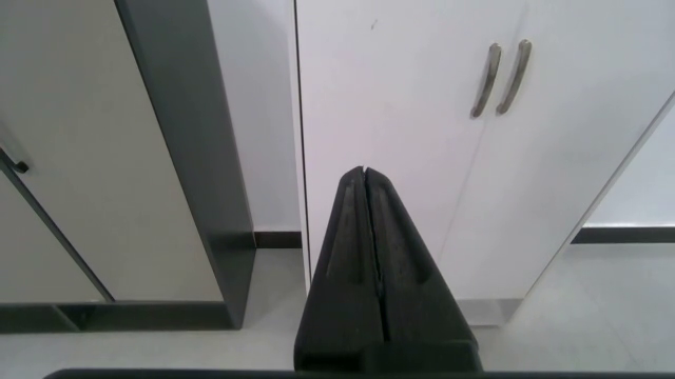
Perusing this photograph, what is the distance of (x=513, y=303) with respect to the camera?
0.836 meters

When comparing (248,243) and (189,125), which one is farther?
(248,243)

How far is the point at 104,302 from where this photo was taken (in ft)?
2.533

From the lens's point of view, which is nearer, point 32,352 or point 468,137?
point 468,137

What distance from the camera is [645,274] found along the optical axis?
1005 millimetres

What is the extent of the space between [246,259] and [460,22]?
2.477 feet

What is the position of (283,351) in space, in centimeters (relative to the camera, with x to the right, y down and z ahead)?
(-12.7, 38.5, 85.5)

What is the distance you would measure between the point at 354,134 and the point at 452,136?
0.438 feet

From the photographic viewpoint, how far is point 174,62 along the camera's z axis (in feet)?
1.601

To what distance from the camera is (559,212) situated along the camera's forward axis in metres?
0.598

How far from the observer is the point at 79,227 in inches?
23.65

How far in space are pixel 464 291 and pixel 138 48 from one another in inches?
28.76

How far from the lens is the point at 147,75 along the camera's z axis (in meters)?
0.418

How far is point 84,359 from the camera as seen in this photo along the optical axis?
827 mm

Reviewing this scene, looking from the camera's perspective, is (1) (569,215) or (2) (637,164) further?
(2) (637,164)

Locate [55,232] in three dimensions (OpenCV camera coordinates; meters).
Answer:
(-0.485, 0.067, 0.609)

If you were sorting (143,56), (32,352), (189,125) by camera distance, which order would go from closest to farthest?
(143,56), (189,125), (32,352)

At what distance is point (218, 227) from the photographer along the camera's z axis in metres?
0.694

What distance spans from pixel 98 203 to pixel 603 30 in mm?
724

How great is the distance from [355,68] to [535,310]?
85.8 centimetres

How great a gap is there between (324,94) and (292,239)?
0.674 m

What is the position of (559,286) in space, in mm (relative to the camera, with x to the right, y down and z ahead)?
(624, 261, 974)

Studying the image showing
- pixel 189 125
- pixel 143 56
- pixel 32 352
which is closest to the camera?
pixel 143 56
